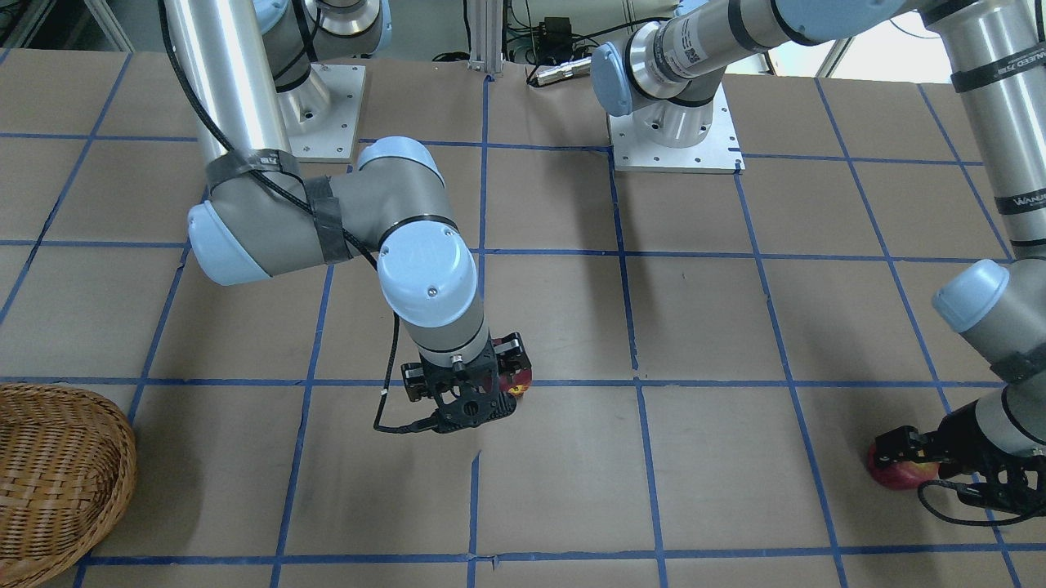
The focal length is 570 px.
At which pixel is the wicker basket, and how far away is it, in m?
(69, 456), 0.752 m
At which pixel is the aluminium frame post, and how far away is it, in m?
(486, 15), 1.088 m
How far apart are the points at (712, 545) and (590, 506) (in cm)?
16.8
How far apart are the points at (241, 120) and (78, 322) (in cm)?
61.0
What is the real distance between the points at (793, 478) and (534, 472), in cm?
36.5
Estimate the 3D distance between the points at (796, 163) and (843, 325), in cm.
35.0
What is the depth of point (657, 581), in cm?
73.2
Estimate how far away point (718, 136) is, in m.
1.11
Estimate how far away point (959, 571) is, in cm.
75.5
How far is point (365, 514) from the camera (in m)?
0.75
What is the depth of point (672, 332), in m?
0.91
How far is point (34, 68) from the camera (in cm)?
114.6
